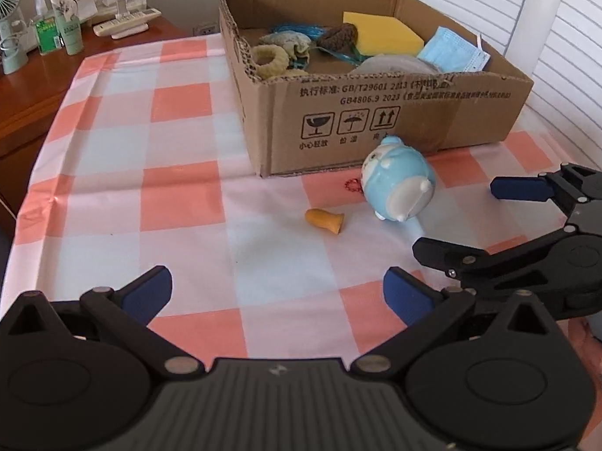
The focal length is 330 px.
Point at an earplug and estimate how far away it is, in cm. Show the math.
Location: (325, 220)
Edge pixels: (304, 216), (342, 225)
Span in pixels = √((342 - 304)² + (225 - 216)²) = 39 px
Actual span ≈ 2.3 cm
Distance = focal length × actual span / span in pixels = 330 × 2.3 / 39 = 19.5 cm
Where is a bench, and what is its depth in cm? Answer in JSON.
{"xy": [176, 143], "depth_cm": 24.0}
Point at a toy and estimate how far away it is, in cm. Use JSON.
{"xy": [397, 184], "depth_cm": 17.3}
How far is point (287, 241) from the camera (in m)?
0.191
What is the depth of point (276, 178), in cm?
22.1
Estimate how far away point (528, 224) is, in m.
0.204
